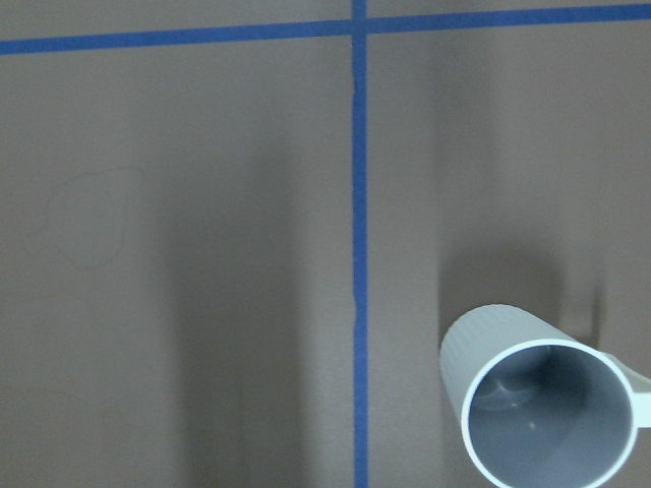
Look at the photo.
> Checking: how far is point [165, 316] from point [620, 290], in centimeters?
The distance is about 32.1 centimeters.
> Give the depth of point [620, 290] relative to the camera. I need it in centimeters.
32.0 centimeters from the camera.
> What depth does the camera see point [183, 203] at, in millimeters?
Estimated at 338 millimeters.
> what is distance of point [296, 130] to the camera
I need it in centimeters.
The camera is 32.8 centimeters from point [296, 130].
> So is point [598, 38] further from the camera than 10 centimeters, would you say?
yes
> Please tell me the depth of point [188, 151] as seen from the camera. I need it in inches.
Its depth is about 13.2 inches.
